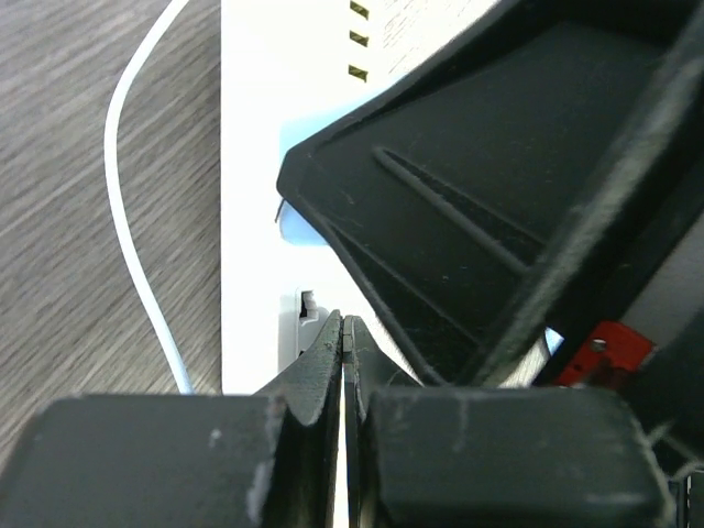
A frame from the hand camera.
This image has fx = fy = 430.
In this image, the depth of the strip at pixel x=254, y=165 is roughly 5.6 inches.
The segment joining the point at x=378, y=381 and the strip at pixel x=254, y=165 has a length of 3.4 inches.
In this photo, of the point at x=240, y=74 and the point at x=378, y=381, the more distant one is the point at x=240, y=74.
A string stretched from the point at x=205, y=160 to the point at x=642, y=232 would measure 5.5 inches.
